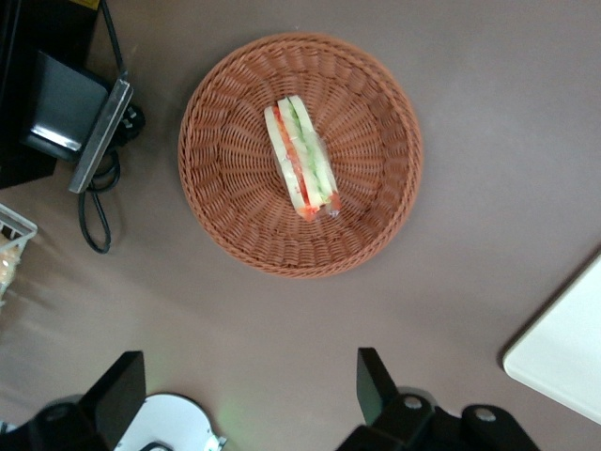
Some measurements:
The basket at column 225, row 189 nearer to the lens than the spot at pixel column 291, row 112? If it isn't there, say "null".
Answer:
No
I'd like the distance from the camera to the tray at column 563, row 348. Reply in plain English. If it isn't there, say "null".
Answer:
That's 55.5 cm.
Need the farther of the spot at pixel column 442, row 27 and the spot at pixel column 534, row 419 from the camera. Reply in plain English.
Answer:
The spot at pixel column 534, row 419.
